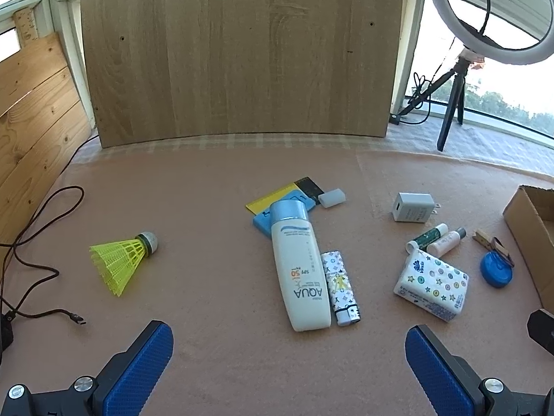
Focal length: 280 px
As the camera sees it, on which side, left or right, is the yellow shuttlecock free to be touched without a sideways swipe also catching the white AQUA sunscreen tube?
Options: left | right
left
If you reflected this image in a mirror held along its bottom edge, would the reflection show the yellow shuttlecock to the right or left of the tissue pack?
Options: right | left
left
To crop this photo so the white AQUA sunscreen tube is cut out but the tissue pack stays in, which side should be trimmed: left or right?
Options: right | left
left
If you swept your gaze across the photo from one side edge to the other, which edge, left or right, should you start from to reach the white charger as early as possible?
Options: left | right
right
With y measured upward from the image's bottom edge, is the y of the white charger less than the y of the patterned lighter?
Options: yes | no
no
